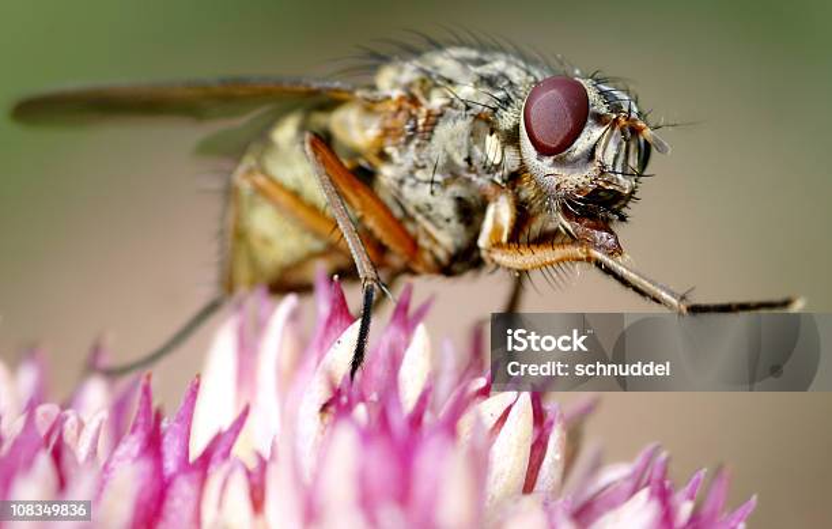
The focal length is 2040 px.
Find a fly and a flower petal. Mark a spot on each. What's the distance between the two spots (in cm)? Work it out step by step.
Fly: pixel (416, 173), depth ≈ 3.3 cm
Flower petal: pixel (216, 388), depth ≈ 3.0 cm
Difference across the image ≈ 0.4 cm
Depth difference = 3.3 - 3.0 = 0.3 cm
Straight-line distance = sqrt(difference across the image^2 + depth difference^2) = sqrt(0.4^2 + 0.3^2) = 0.5 cm
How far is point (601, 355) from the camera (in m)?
0.030
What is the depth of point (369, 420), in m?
0.027
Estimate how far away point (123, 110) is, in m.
0.035
